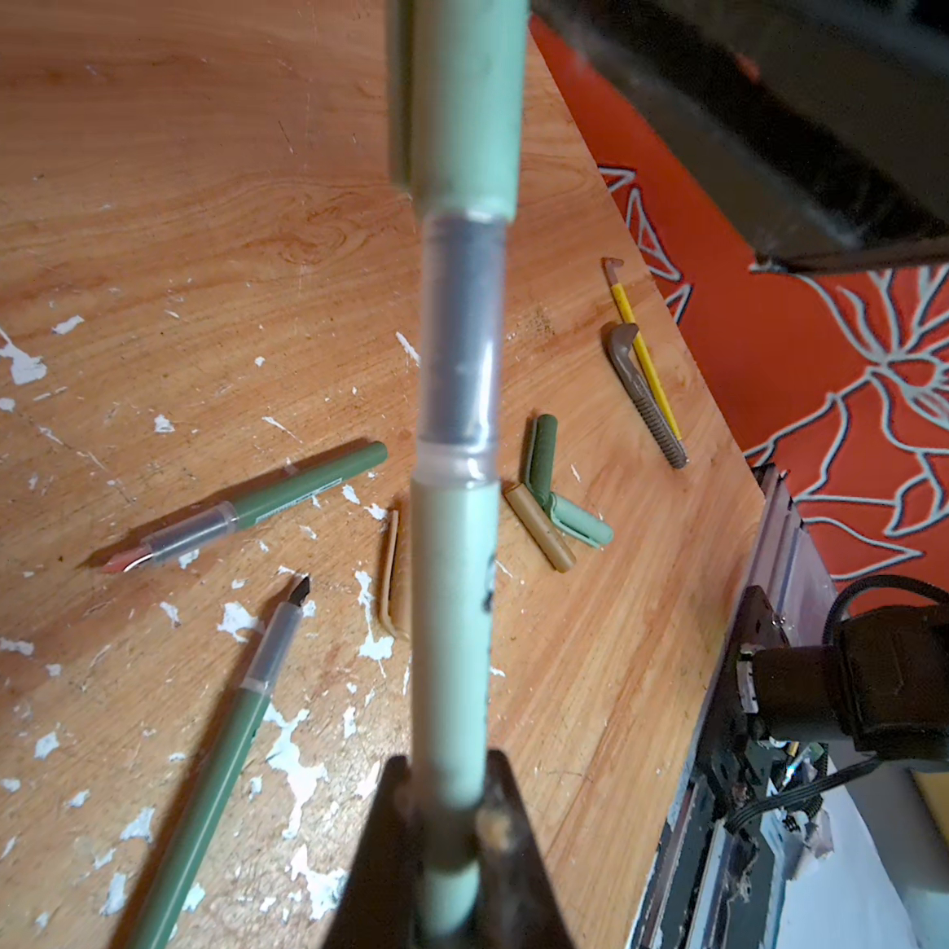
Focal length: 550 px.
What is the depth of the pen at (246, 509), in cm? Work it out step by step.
Actual size ~ 12.2 cm
Endpoints: (103, 569), (387, 451)
Apparent size = sqrt((387 - 103)**2 + (569 - 451)**2) = 308 px
Depth = focal length * actual size / apparent size = 550 * 12.2 / 308 = 21.8 cm
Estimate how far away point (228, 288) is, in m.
0.237
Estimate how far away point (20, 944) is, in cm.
14.2
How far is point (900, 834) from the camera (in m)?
0.568
